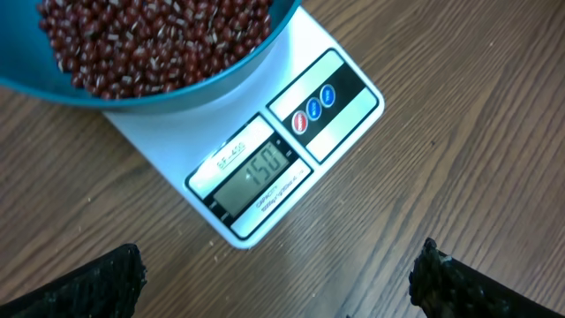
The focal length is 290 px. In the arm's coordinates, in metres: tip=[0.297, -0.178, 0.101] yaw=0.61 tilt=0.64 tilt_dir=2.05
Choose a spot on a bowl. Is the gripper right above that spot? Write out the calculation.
Bowl: pixel (32, 75)
Where the gripper would land: (267, 236)
Offset right in the image ≈ -0.117 m
Offset up in the image ≈ 0.079 m
Image right, in the arm's axes = (cos(yaw), sin(yaw)) = (cos(0.61), sin(0.61)) = (0.820, 0.573)
Image up, in the arm's axes = (-sin(yaw), cos(yaw)) = (-0.573, 0.820)
Move = offset right × image right + offset up × image up = -0.117 × (0.820, 0.573) + 0.079 × (-0.573, 0.820) = (-0.141, -0.002) m
Goal = tip + move = (0.297, -0.178) + (-0.141, -0.002) = (0.156, -0.180) m
Length of the move = √((-0.141)² + (-0.002)²) = 0.141 m
Lined up (within 0.02 m)? 0.141 ≥ 0.02, so no
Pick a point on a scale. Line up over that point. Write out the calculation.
Scale: pixel (242, 150)
Where the gripper would land: (267, 236)
Offset right in the image ≈ -0.018 m
Offset up in the image ≈ 0.056 m
Image right, in the arm's axes = (cos(yaw), sin(yaw)) = (cos(0.61), sin(0.61)) = (0.820, 0.573)
Image up, in the arm's axes = (-sin(yaw), cos(yaw)) = (-0.573, 0.820)
Move = offset right × image right + offset up × image up = -0.018 × (0.820, 0.573) + 0.056 × (-0.573, 0.820) = (-0.047, 0.036) m
Goal = tip + move = (0.297, -0.178) + (-0.047, 0.036) = (0.250, -0.142) m
Length of the move = √((-0.047)² + 0.036²) = 0.059 m
Lined up before the move (within 0.02 m)? 0.059 ≥ 0.02, so no
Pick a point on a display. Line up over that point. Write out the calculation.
Display: pixel (250, 180)
Where the gripper would land: (267, 236)
Offset right in the image ≈ -0.012 m
Offset up in the image ≈ 0.037 m
Image right, in the arm's axes = (cos(yaw), sin(yaw)) = (cos(0.61), sin(0.61)) = (0.820, 0.573)
Image up, in the arm's axes = (-sin(yaw), cos(yaw)) = (-0.573, 0.820)
Move = offset right × image right + offset up × image up = -0.012 × (0.820, 0.573) + 0.037 × (-0.573, 0.820) = (-0.031, 0.023) m
Goal = tip + move = (0.297, -0.178) + (-0.031, 0.023) = (0.266, -0.155) m
Length of the move = √((-0.031)² + 0.023²) = 0.039 m
Lined up before the move (within 0.02 m)? 0.039 ≥ 0.02, so no
